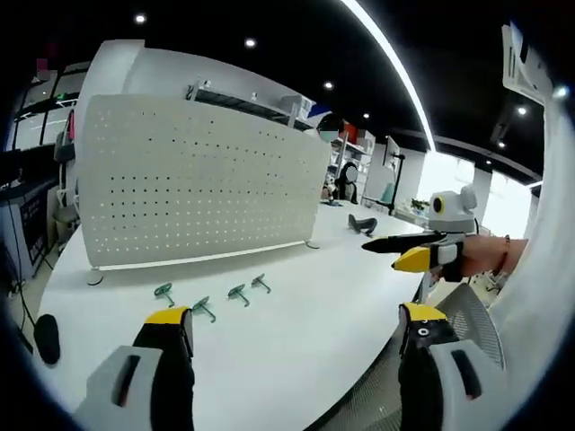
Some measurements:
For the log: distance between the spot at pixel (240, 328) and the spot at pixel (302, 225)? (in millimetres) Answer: 440
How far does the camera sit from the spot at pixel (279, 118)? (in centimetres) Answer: 278.7
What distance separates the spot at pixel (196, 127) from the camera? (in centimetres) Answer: 32.6
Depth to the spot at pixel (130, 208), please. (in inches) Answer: 11.2
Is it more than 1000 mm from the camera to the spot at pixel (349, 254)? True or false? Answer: false
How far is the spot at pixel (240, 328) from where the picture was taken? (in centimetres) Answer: 27.2
